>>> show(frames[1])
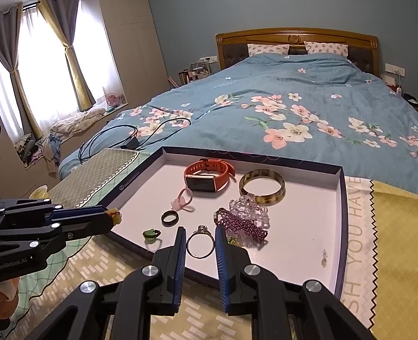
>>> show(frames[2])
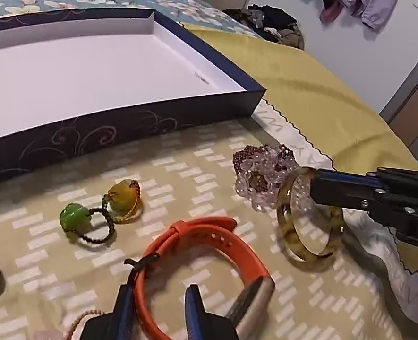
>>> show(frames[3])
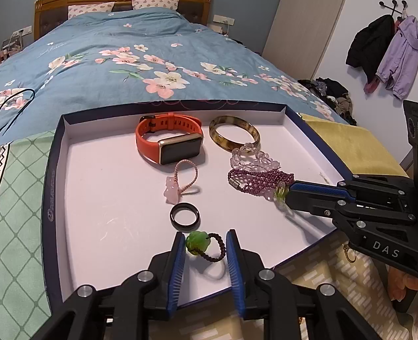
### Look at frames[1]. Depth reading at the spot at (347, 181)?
It's 24.0 cm away.

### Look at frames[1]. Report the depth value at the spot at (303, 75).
123.4 cm or so.

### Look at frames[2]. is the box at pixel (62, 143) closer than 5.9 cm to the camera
no

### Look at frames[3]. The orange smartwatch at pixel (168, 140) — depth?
The depth is 16.9 cm.

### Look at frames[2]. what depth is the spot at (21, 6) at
About 44.5 cm.

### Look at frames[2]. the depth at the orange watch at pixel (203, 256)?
The camera is 15.0 cm from the orange watch at pixel (203, 256).

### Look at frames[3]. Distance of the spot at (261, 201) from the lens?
Approximately 18.0 cm.

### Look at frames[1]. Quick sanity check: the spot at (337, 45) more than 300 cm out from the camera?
no

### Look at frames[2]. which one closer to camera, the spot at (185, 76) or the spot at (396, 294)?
That would be the spot at (396, 294).

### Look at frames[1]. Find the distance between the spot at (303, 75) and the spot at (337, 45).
About 72.3 cm.

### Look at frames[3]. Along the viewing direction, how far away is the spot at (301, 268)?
I'd say 14.2 cm.

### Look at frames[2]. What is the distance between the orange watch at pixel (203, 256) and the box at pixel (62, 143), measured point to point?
They're about 9.9 cm apart.

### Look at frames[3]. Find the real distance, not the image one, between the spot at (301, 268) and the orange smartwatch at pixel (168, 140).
About 15.6 cm.

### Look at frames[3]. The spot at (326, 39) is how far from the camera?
I'd estimate 142.6 cm.

